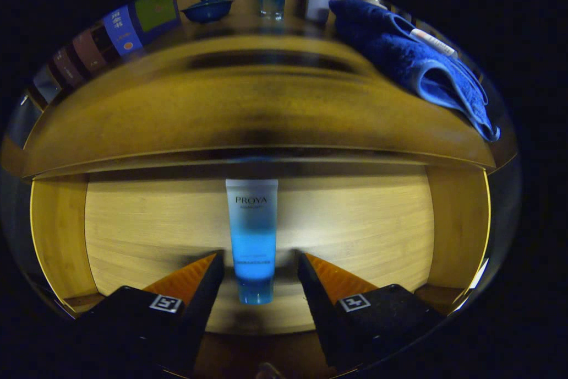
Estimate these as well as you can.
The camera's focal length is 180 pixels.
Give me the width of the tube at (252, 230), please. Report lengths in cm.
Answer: roughly 3.5 cm
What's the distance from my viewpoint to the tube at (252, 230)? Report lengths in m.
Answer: It's roughly 0.131 m from the lens.
